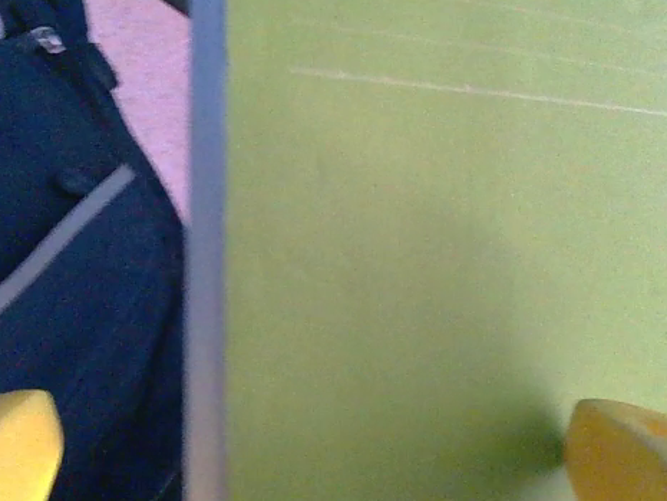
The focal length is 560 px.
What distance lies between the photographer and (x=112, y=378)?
10.58 inches

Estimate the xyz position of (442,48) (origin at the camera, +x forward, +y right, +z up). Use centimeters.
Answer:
(10.2, 2.0, 3.7)

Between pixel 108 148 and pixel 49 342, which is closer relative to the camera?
pixel 49 342

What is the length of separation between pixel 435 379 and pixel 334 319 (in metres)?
0.020

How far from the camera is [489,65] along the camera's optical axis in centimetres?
10.5

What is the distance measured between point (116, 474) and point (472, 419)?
0.222m

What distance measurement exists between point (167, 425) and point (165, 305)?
0.216 ft

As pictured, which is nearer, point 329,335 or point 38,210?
point 329,335

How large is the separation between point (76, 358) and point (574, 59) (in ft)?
0.775

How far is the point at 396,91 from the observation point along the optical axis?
0.323 feet

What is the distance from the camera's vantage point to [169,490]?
27.2cm

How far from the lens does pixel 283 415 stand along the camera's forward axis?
0.087m

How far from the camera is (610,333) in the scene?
0.108 metres

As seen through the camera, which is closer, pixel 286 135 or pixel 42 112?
pixel 286 135

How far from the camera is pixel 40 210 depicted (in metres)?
0.256

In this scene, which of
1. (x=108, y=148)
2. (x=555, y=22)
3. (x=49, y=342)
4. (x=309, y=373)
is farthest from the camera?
(x=108, y=148)

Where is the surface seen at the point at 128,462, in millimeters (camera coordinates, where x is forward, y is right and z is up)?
(270, -100, -103)

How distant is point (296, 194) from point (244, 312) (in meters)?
0.021

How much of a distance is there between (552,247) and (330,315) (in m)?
0.044

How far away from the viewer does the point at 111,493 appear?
0.833 feet

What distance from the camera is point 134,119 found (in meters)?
0.438

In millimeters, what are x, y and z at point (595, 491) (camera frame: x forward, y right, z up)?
(89, 40, -37)

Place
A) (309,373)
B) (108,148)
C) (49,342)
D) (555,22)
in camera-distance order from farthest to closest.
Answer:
1. (108,148)
2. (49,342)
3. (555,22)
4. (309,373)
